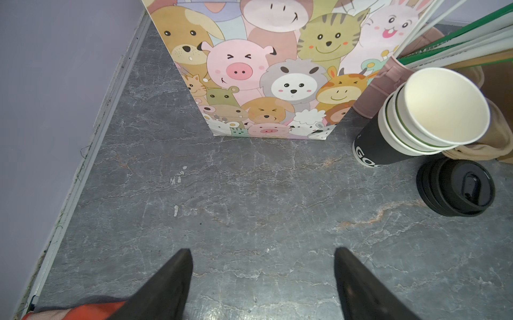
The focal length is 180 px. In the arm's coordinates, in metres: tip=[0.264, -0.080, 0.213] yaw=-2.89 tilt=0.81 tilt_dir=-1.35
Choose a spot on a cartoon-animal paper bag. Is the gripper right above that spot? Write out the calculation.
Cartoon-animal paper bag: pixel (278, 63)
Spot straight below the gripper: (254, 239)
Error right in the image ≈ 0.021 m
Error up in the image ≈ 0.159 m
Image right, in the arm's axes = (cos(yaw), sin(yaw)) = (cos(-2.89), sin(-2.89)) = (-0.969, -0.249)
Image up, in the arm's axes = (-sin(yaw), cos(yaw)) = (0.249, -0.969)
Move = error right × image right + error up × image up = 0.021 × (-0.969, -0.249) + 0.159 × (0.249, -0.969) = (0.019, -0.159) m
Goal = tip + move = (0.264, -0.080) + (0.019, -0.159) = (0.283, -0.239) m
Distance to move = √(0.019² + (-0.159)²) = 0.160 m
Lined up (within 0.02 m)? 0.160 ≥ 0.02, so no
